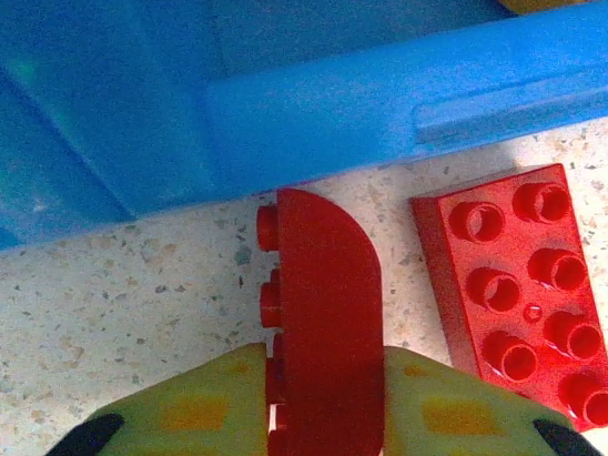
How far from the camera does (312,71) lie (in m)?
0.06

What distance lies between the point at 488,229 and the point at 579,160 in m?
0.04

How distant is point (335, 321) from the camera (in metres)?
0.08

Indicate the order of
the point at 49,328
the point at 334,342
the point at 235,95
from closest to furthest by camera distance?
1. the point at 235,95
2. the point at 334,342
3. the point at 49,328

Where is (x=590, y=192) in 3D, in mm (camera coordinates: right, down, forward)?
(80, -10, 116)

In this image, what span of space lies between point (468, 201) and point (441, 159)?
2.2 cm

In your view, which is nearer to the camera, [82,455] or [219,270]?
[82,455]

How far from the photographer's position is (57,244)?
11.0 cm

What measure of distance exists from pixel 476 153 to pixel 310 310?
0.07 metres

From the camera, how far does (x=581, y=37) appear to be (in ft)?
0.18

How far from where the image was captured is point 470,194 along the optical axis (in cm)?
9.5

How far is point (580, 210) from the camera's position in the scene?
116mm

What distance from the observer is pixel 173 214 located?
0.11m

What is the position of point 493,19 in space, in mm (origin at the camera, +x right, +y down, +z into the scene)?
(49, -54, 108)

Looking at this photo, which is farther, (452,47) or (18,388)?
(18,388)

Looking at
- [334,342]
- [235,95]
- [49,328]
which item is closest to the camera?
[235,95]

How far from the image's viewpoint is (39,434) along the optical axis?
11.2cm

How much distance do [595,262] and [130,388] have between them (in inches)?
5.11

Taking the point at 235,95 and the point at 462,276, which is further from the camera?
the point at 462,276

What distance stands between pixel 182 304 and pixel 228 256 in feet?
0.06

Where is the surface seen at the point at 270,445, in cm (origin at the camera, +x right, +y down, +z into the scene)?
(-0.7, 4.3, 8.6)

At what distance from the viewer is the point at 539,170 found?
9.5 centimetres

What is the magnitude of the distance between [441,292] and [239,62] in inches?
2.98
